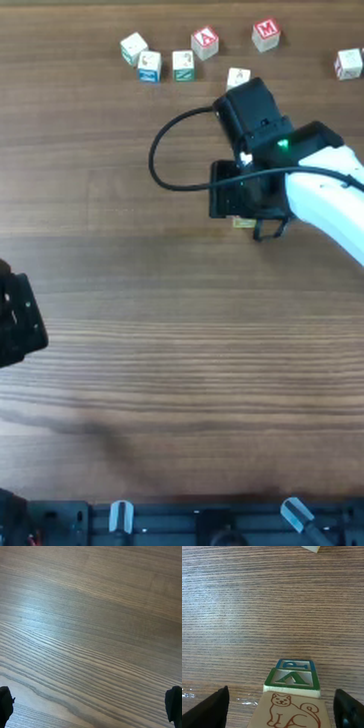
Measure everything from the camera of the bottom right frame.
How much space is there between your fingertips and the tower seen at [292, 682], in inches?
0.4 inches.
